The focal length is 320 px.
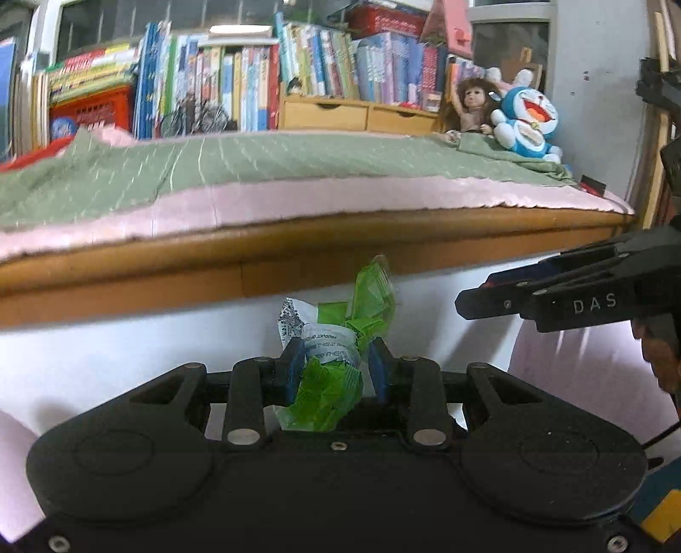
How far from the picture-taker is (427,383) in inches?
3.25

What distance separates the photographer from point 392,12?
2.375 feet

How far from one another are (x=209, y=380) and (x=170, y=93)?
760 millimetres

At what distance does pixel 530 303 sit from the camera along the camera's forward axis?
0.430ft

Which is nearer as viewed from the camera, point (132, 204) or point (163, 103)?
point (132, 204)

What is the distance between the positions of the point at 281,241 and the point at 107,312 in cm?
15.5

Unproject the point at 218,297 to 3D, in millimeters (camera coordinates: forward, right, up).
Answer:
(242, -93, -21)

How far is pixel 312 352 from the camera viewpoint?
0.147 m

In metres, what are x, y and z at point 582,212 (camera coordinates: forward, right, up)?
(0.397, 0.391, 0.093)

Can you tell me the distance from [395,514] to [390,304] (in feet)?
0.506

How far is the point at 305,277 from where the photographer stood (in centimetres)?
26.3

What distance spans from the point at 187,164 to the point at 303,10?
0.892 meters

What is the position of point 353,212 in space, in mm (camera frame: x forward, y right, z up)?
(245, 12, 44)

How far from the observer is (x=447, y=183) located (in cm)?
33.5

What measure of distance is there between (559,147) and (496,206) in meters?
0.660

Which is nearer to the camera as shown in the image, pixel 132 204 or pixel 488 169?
pixel 132 204

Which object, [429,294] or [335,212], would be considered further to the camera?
[429,294]

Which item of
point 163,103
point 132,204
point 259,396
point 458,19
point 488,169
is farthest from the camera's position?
point 458,19

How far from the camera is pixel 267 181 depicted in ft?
0.910

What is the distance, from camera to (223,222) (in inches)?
8.11

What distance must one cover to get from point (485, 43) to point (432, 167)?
3.001 ft

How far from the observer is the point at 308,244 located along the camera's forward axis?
23.4 centimetres

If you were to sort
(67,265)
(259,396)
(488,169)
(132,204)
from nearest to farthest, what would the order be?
(259,396) → (67,265) → (132,204) → (488,169)
